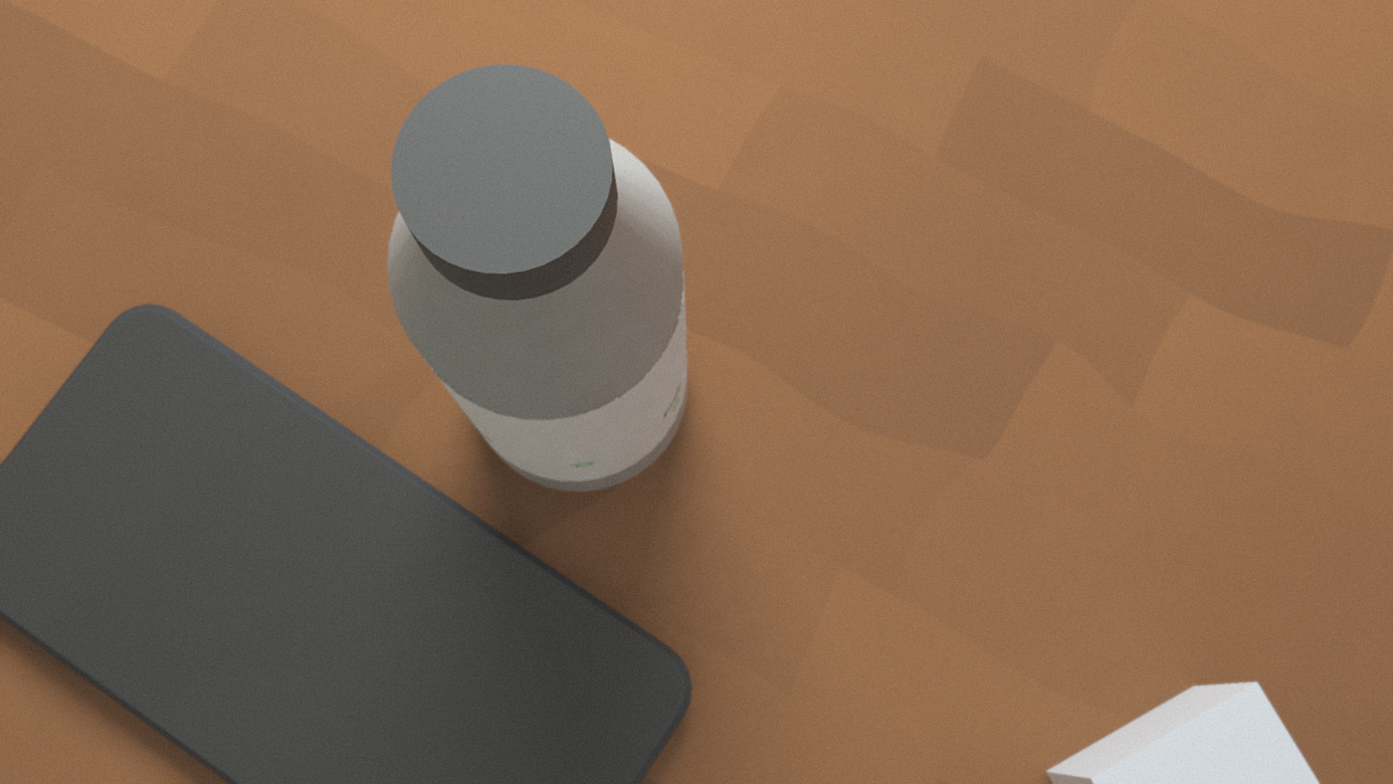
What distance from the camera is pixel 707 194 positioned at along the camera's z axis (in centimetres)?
34.2

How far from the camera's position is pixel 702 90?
348 millimetres

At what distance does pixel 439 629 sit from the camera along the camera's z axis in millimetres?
313

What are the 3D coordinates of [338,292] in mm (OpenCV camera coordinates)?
(-81, -23, 338)

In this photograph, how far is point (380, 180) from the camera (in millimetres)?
343

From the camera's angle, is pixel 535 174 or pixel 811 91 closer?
pixel 535 174

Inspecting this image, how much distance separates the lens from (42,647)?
1.030 feet

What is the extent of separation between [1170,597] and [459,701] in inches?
6.06

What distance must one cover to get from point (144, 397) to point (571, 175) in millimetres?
164

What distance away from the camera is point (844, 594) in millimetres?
323

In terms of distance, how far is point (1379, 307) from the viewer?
0.34 metres

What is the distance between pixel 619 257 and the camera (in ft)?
0.72

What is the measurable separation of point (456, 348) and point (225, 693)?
0.12 metres

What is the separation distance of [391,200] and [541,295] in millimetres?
140

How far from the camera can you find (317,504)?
12.55 inches

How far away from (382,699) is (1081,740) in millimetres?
148

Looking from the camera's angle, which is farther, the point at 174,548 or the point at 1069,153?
the point at 1069,153

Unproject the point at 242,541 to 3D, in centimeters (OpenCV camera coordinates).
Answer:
(-9.7, 3.2, 31.7)

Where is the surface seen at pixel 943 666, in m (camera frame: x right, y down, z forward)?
(0.053, 0.059, 0.319)

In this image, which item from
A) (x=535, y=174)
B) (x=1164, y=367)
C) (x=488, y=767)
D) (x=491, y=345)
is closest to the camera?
(x=535, y=174)

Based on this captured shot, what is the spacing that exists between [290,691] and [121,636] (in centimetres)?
3.8

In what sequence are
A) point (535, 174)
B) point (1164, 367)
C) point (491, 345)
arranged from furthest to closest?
point (1164, 367), point (491, 345), point (535, 174)
